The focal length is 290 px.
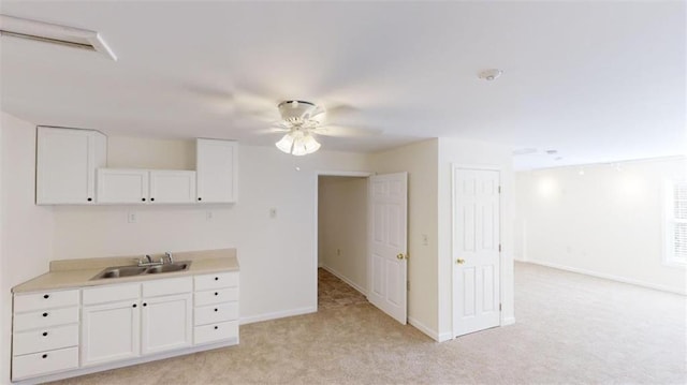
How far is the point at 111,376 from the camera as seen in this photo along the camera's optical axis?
2.69 meters

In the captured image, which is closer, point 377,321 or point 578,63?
point 578,63

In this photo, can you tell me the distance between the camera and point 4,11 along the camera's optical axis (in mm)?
1057

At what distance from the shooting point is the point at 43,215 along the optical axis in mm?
2900

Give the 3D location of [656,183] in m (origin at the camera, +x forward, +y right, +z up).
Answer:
(5.23, 5.68, 0.16)

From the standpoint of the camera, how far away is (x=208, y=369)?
279 centimetres

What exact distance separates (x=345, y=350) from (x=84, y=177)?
324 cm

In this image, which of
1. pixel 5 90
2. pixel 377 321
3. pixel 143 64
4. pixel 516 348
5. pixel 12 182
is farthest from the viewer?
pixel 377 321

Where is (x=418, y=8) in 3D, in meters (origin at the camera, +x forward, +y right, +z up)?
(1.05, 0.27, 0.68)

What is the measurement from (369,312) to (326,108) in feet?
10.2

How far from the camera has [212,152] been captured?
3418 millimetres

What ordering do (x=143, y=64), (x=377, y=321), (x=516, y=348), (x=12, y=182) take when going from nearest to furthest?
(x=143, y=64), (x=12, y=182), (x=516, y=348), (x=377, y=321)

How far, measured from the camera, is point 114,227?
3.29 metres

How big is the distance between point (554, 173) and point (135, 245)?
8163 mm

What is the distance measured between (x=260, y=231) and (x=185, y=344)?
4.88 ft

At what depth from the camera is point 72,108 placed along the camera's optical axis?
2.27 m

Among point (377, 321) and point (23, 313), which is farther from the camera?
point (377, 321)

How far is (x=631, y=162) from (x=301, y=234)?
6430mm

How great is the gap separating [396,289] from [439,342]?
2.77ft

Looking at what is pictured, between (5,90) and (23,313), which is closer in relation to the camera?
(5,90)

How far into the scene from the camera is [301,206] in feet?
13.5

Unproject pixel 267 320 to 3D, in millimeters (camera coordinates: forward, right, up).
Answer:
(3867, -1015, -1714)

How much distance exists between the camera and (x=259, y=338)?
3.38 metres
